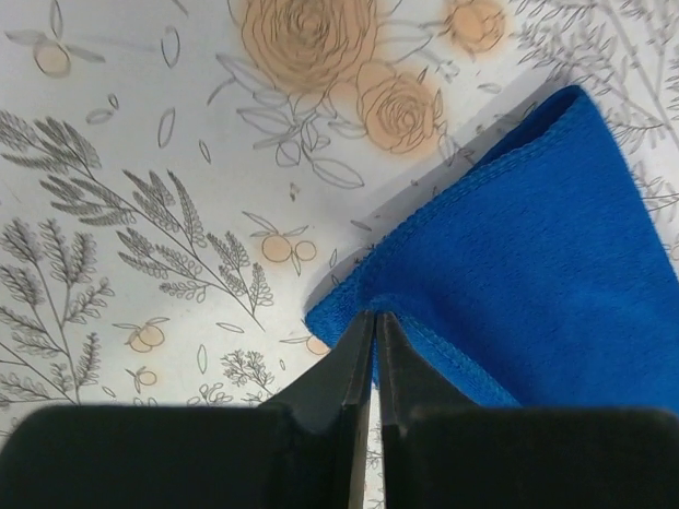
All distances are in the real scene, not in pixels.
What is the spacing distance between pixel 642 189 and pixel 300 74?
5.97 inches

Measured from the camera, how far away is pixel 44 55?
14.6 centimetres

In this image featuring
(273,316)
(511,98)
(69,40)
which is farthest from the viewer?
(273,316)

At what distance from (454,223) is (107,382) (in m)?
0.151

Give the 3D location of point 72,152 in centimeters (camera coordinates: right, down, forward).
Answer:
(-8.4, -3.2, 15.7)

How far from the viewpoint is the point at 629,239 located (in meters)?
0.196

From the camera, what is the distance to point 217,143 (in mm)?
162

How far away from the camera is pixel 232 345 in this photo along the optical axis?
0.195 meters

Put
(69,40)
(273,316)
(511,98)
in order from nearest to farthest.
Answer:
1. (69,40)
2. (511,98)
3. (273,316)

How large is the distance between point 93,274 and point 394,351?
122mm

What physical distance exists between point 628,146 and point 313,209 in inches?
5.18

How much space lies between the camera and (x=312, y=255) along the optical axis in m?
0.184

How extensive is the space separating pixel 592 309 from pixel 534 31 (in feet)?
0.417

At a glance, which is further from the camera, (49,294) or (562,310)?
(562,310)

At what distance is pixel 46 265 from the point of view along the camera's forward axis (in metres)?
0.171

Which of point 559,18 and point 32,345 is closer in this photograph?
point 559,18

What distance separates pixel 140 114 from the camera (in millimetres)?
156

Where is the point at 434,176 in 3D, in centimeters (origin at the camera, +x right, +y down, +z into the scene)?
(3.7, -3.0, 17.7)

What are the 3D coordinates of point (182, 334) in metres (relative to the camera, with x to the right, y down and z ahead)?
(-0.061, 0.032, 0.190)

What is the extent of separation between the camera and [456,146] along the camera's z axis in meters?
0.174

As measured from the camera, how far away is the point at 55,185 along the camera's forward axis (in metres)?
0.161

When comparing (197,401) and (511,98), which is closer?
(511,98)

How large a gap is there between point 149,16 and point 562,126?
143 millimetres
